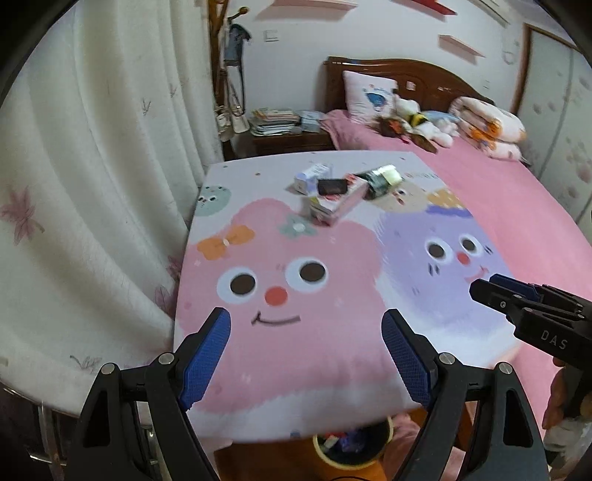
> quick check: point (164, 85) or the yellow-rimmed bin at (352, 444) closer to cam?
Point (164, 85)
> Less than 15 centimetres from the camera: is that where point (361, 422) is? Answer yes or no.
No
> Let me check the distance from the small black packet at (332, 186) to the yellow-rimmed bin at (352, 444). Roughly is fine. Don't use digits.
Eighty-three centimetres
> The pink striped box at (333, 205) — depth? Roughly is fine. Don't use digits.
Forty-two centimetres
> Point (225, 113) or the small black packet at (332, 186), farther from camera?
Point (225, 113)
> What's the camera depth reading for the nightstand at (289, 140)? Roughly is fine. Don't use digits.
One hundred twenty-one centimetres
